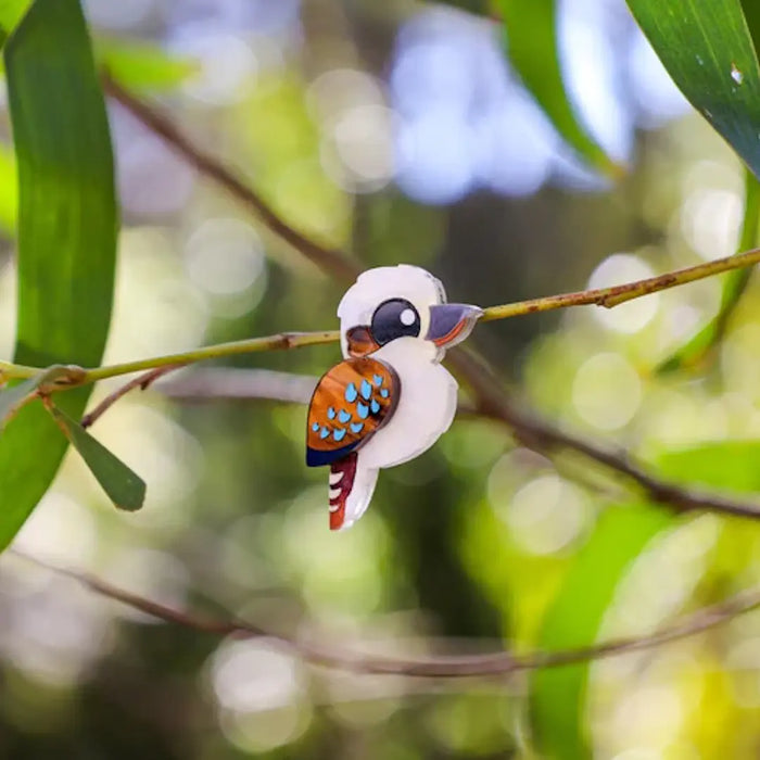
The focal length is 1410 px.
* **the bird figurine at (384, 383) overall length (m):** 0.051
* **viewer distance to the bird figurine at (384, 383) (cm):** 26.0
